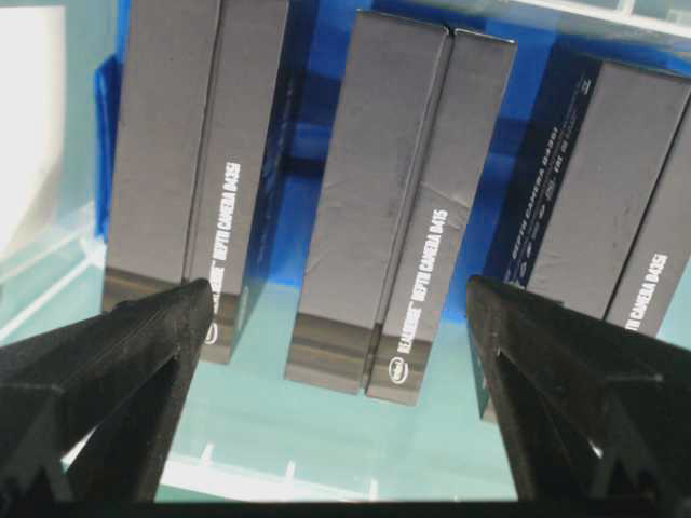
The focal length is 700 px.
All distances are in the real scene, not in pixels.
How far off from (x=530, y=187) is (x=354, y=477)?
135 mm

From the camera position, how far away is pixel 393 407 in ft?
0.978

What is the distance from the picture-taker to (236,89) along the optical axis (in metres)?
0.240

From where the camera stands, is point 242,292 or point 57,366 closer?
point 57,366

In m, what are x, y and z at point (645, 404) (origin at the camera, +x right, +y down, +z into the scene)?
(0.037, 0.016, 0.085)

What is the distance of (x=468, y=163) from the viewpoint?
0.242m

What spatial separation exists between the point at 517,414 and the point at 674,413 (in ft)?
0.156

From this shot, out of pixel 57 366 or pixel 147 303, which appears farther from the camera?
pixel 147 303

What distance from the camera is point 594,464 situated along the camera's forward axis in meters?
0.121

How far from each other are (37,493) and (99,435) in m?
0.035

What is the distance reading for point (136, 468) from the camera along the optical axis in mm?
121

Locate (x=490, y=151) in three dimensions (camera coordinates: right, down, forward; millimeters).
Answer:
(69, -55, 328)

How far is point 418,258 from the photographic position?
0.842ft

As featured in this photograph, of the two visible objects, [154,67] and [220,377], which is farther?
[220,377]

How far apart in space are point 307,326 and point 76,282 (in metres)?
0.125

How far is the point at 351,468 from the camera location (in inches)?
10.28

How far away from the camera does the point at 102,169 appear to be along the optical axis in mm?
327

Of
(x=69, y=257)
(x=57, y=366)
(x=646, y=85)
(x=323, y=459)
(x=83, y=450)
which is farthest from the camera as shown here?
(x=69, y=257)

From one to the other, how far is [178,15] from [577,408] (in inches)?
7.47

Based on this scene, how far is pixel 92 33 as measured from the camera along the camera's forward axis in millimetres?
296

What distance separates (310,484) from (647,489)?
17.9 centimetres

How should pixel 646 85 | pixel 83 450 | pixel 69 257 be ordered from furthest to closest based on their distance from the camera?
1. pixel 69 257
2. pixel 646 85
3. pixel 83 450

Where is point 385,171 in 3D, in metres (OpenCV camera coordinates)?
(0.015, -0.034, 0.246)
